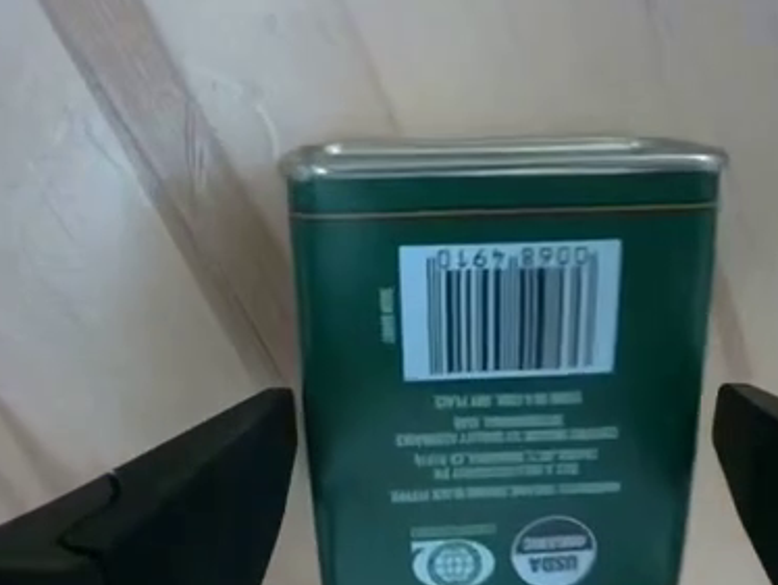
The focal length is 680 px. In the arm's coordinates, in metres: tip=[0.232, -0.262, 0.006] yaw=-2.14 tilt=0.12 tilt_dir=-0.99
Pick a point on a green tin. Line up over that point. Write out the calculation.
Green tin: pixel (502, 392)
Going straight down, the gripper lands at: (517, 411)
Gap right in the picture ≈ -0.004 m
Gap up in the picture ≈ 0.010 m
Picture right, in the arm's axes = (cos(yaw), sin(yaw)) = (cos(-2.14), sin(-2.14)) = (-0.539, -0.842)
Picture up, in the arm's axes = (-sin(yaw), cos(yaw)) = (0.842, -0.539)
Move = gap right × picture right + gap up × picture up = -0.004 × (-0.539, -0.842) + 0.010 × (0.842, -0.539) = (0.011, -0.002) m
Goal = tip + move = (0.232, -0.262) + (0.011, -0.002) = (0.243, -0.264) m
Length of the move = √(0.011² + (-0.002)²) = 0.011 m
Lined up to begin with (within 0.02 m)? 0.011 < 0.02, so yes
